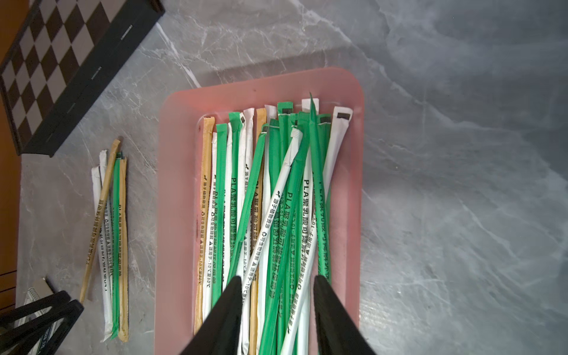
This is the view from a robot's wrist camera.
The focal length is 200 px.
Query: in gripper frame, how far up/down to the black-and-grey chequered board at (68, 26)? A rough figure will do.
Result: 135 mm up
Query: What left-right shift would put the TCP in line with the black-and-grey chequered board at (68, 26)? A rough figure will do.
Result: 285 mm left
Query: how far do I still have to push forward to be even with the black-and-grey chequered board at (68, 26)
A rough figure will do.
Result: 256 mm
